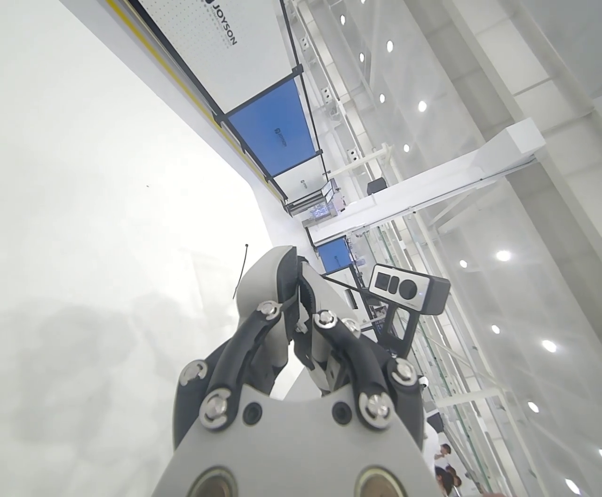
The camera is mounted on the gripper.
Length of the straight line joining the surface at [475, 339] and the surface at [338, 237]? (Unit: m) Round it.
3.3
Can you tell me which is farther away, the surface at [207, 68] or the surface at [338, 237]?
surface at [338, 237]
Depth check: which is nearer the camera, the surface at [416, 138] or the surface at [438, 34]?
surface at [438, 34]
